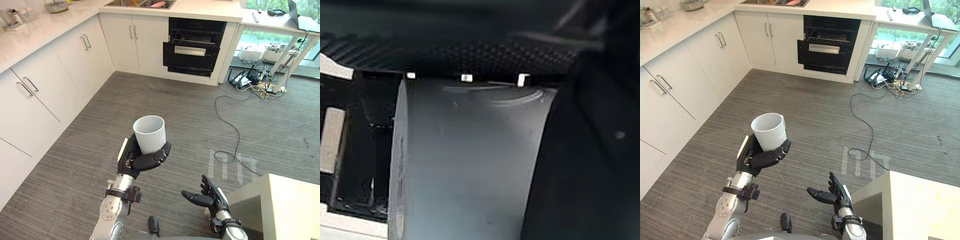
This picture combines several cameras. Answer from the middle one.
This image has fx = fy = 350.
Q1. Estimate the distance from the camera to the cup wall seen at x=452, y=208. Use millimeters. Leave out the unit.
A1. 69

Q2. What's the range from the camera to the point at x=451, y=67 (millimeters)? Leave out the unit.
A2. 81

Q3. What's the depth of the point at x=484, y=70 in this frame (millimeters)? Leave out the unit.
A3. 84

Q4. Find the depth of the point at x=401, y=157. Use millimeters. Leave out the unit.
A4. 83

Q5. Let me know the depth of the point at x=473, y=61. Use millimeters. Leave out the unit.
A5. 76

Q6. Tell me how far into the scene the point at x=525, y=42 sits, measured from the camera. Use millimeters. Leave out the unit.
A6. 64

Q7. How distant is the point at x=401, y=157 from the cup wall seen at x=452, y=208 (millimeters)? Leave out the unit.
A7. 21

